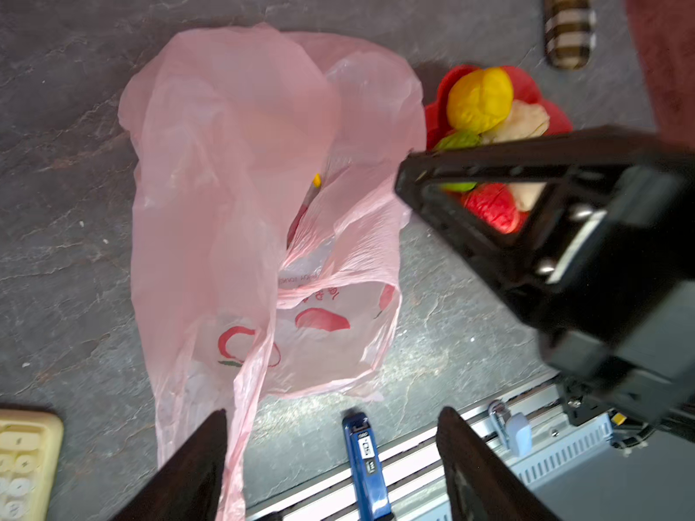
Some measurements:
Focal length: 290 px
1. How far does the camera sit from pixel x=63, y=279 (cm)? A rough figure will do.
about 29 cm
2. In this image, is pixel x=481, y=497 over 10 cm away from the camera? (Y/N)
N
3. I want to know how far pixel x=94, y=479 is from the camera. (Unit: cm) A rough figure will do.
about 29 cm
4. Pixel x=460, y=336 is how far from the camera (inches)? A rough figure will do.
about 16 in
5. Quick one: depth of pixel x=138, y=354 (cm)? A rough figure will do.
about 31 cm
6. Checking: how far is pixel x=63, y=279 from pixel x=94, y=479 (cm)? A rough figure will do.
about 20 cm
